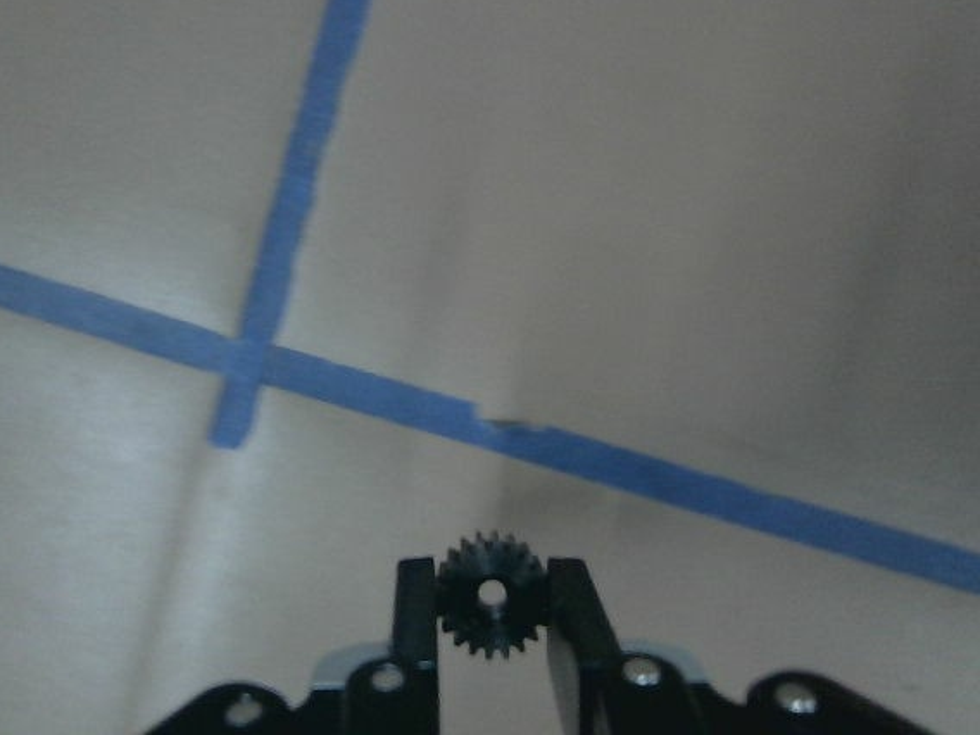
How wide does the gear measure?
19 mm
At what distance from the camera does the gear appear?
139 mm
